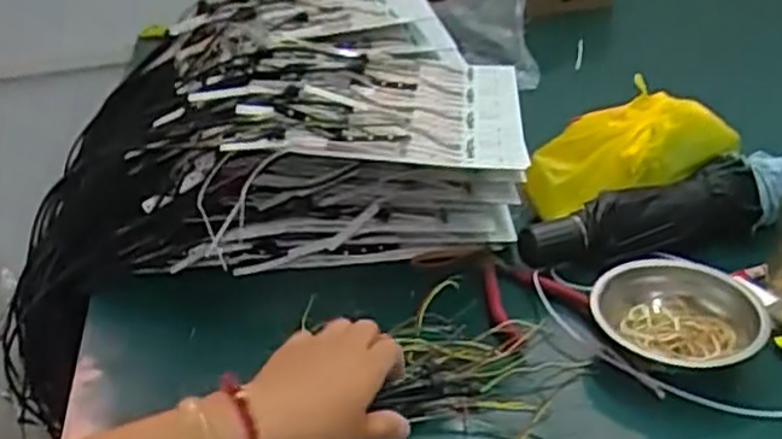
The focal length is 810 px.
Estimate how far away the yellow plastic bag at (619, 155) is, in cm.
77.4
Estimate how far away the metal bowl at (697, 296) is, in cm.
63.7
